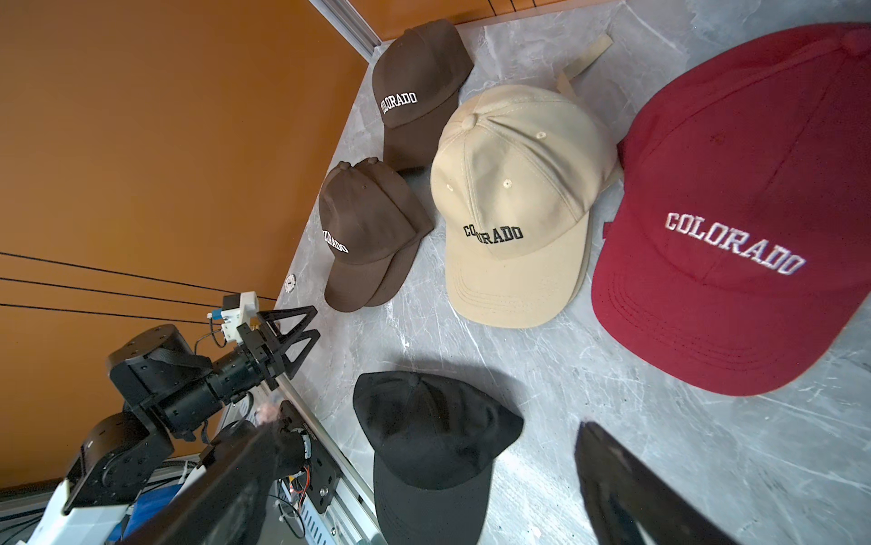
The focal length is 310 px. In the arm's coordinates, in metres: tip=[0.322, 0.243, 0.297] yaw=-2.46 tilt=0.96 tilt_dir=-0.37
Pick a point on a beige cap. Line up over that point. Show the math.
Beige cap: pixel (524, 165)
Spot straight below the gripper: (587, 398)
Offset right in the picture ≈ -0.008 m
Offset up in the picture ≈ 0.202 m
Picture right, in the arm's axes = (cos(yaw), sin(yaw)) = (cos(-2.46), sin(-2.46)) = (-0.777, -0.630)
Picture up, in the arm's axes = (-sin(yaw), cos(yaw)) = (0.630, -0.777)
Move = offset right * picture right + offset up * picture up = -0.008 * (-0.777, -0.630) + 0.202 * (0.630, -0.777) = (0.133, -0.152) m
Goal = tip + move = (0.322, 0.243) + (0.133, -0.152) = (0.455, 0.091) m
Distance to move = sqrt(0.133^2 + (-0.152)^2) = 0.202 m
Lined up already (within 0.02 m)? 0.202 >= 0.02, so no
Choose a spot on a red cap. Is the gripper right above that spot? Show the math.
Red cap: pixel (733, 277)
Spot straight below the gripper: (587, 398)
Offset right in the picture ≈ 0.121 m
Offset up in the picture ≈ 0.084 m
Picture right, in the arm's axes = (cos(yaw), sin(yaw)) = (cos(-2.46), sin(-2.46)) = (-0.777, -0.630)
Picture up, in the arm's axes = (-sin(yaw), cos(yaw)) = (0.630, -0.777)
Move = offset right * picture right + offset up * picture up = 0.121 * (-0.777, -0.630) + 0.084 * (0.630, -0.777) = (-0.041, -0.141) m
Goal = tip + move = (0.322, 0.243) + (-0.041, -0.141) = (0.281, 0.102) m
Distance to move = sqrt((-0.041)^2 + (-0.141)^2) = 0.147 m
Lined up (within 0.02 m)? 0.147 >= 0.02, so no
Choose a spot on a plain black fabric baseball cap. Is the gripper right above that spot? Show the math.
Plain black fabric baseball cap: pixel (437, 428)
Spot straight below the gripper: (587, 398)
Offset right in the picture ≈ -0.137 m
Offset up in the picture ≈ -0.029 m
Picture right, in the arm's axes = (cos(yaw), sin(yaw)) = (cos(-2.46), sin(-2.46)) = (-0.777, -0.630)
Picture up, in the arm's axes = (-sin(yaw), cos(yaw)) = (0.630, -0.777)
Move = offset right * picture right + offset up * picture up = -0.137 * (-0.777, -0.630) + (-0.029) * (0.630, -0.777) = (0.088, 0.109) m
Goal = tip + move = (0.322, 0.243) + (0.088, 0.109) = (0.410, 0.352) m
Distance to move = sqrt(0.088^2 + 0.109^2) = 0.140 m
Lined up (within 0.02 m)? 0.140 >= 0.02, so no
